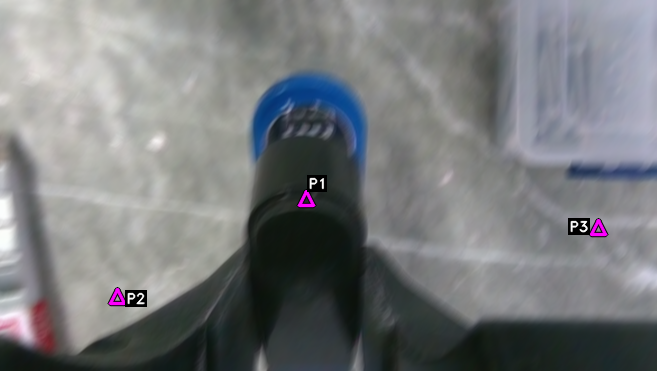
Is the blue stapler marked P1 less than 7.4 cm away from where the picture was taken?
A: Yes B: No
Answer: B: No
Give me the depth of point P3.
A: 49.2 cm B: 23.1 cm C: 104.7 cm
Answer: B: 23.1 cm
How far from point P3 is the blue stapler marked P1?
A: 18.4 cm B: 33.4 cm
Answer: A: 18.4 cm
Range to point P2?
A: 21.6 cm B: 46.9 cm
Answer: A: 21.6 cm
